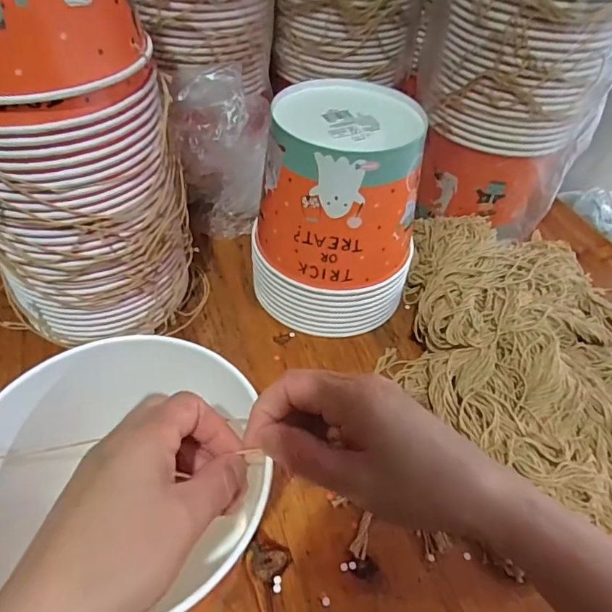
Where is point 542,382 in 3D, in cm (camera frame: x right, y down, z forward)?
(20.1, 6.5, 40.7)

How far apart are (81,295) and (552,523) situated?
0.374 m

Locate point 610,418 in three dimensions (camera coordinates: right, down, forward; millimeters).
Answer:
(252, 93, 396)

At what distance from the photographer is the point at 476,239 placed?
0.526 metres

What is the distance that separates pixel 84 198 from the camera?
1.149 ft

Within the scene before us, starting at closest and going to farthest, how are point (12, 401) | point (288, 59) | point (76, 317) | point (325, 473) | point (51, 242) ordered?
point (325, 473)
point (12, 401)
point (51, 242)
point (76, 317)
point (288, 59)

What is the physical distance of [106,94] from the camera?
0.321 metres

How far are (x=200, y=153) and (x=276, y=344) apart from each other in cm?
22.4

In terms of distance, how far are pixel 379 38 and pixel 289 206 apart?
27.3cm

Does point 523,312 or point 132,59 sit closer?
point 132,59

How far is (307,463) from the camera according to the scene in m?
0.231

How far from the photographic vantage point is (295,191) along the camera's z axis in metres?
0.392

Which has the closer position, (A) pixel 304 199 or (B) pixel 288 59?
(A) pixel 304 199

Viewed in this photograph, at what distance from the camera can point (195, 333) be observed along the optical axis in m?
0.476

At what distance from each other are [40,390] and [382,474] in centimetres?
20.8

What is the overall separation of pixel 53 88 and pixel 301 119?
0.183 meters

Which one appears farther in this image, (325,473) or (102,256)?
(102,256)

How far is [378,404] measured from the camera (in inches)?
9.16

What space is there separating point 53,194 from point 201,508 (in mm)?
247

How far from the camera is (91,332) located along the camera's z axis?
0.443m

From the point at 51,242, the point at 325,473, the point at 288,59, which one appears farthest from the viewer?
the point at 288,59

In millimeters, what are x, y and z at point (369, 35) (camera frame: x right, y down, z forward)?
(70, -298, 527)

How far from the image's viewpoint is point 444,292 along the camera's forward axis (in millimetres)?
468
